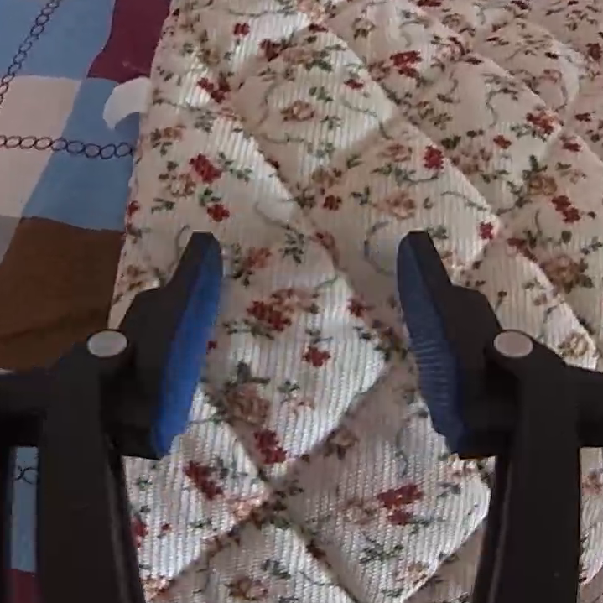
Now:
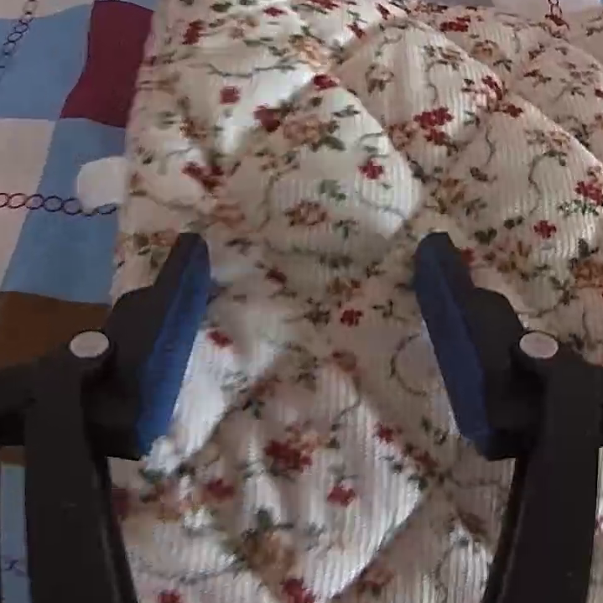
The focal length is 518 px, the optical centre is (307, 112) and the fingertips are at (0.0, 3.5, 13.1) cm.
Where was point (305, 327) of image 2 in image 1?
[293, 209]
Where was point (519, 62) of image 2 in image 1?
[482, 31]
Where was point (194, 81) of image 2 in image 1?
[212, 20]
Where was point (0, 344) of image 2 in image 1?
[17, 262]
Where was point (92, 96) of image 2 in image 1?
[116, 59]
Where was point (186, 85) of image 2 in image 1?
[205, 23]
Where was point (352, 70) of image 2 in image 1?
[341, 21]
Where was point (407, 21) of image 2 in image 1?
out of view
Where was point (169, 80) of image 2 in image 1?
[191, 22]
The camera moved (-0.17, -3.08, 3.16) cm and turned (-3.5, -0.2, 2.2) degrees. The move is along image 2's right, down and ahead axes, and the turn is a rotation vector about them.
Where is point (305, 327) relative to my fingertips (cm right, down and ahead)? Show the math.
In image 1: (293, 209)
Lens distortion: too large to triangulate
Estimated depth ≈ 11.1 cm
Right of the camera ≈ 0.0 cm
Down from the camera ≈ 4.9 cm
From the fingertips = (right, down, depth) - fingertips = (0.0, 4.9, 11.1) - (0.0, 3.5, 13.1) = (0.0, 1.4, -2.0) cm
Between the fingers? yes
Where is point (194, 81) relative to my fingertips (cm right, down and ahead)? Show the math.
In image 1: (212, 20)
Lens distortion: small
Corrected for the turn = (212, 20) rotated by (3.5, 0.2, -2.2) degrees = (209, -9)
Shift in y = -9 - 81 = -90 px
Pixels from centre = -9 - 112 = -121 px
Depth = (focal length × move down - pixels from centre × move ahead) / shift = (518 × (-3.08) - (-121) × 3.16) / (-90) = (-1595.44 - (-382.36)) / (-90) = -1213.08 / (-90) = 13.5 cm
Right of the camera = (x - centre x) × depth / focal length = (194 - 307) × 13.5 / 518 = -2.9 cm
Down from the camera = (y - centre y) × depth / focal length = (81 - 112) × 13.5 / 518 = -0.8 cm
From the fingertips = (right, down, depth) - fingertips = (-2.9, -0.8, 13.5) - (0.0, 3.5, 13.1) = (-2.9, -4.3, 0.4) cm
Between the fingers? no
